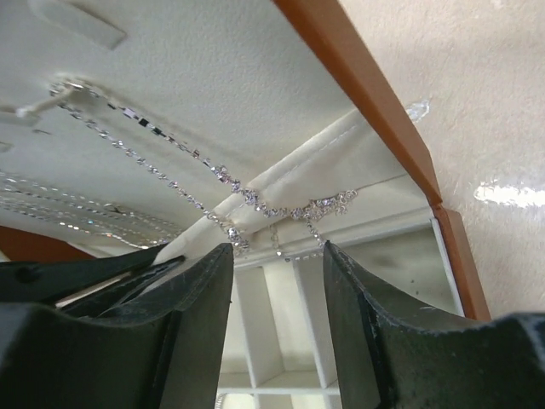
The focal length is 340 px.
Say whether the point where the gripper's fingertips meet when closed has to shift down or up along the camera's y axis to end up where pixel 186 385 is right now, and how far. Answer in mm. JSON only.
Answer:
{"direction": "down", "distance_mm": 23}

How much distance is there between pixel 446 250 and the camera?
14.1 centimetres

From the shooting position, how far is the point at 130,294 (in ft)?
0.570

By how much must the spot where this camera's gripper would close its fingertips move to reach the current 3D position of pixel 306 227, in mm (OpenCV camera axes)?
(15, -8, 27)

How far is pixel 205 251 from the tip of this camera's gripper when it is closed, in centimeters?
4.7

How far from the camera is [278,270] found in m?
0.259

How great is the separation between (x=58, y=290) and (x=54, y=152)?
0.064 meters

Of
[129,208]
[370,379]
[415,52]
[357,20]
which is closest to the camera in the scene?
[370,379]

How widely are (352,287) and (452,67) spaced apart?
0.171 m

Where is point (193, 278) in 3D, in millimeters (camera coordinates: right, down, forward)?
(-26, 20, 100)

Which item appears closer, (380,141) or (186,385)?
(186,385)

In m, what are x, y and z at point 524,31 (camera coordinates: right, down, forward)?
(0.132, -0.096, 0.179)

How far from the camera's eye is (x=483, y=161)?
7.31 inches

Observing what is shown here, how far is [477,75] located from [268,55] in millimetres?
157

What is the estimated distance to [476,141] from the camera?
0.188 metres

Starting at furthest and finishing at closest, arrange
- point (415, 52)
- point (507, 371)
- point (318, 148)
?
point (415, 52), point (318, 148), point (507, 371)

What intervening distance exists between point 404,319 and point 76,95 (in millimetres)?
110

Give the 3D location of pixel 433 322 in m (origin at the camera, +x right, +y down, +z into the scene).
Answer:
(0.030, 0.022, 0.065)

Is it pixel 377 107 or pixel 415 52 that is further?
pixel 415 52

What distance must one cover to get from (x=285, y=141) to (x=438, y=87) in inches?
5.09

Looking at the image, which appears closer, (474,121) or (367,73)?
(367,73)

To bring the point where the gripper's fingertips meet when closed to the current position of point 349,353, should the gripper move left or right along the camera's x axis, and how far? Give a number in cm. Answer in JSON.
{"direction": "right", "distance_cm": 2.1}

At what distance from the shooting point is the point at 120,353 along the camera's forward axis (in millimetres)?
49

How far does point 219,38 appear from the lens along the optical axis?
0.279 feet

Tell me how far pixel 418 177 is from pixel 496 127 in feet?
0.293

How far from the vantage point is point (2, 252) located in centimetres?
19.3

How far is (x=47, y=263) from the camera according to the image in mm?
152
